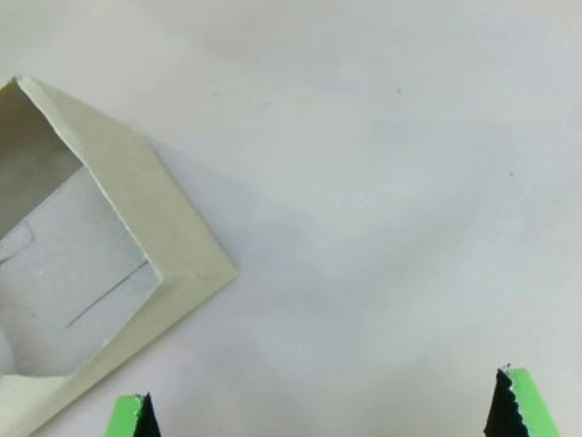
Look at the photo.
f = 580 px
nearer the camera? the spot at (552, 259) or the spot at (212, 10) spot at (552, 259)
Which would the camera see as farther away: the spot at (538, 417) or the spot at (40, 143)? spot at (40, 143)
Range to the spot at (496, 272), in m? 0.230
So how far away from us is the spot at (543, 275) in this picture, in m? 0.227
How much distance separates the camera from the spot at (267, 62), in m? 0.255
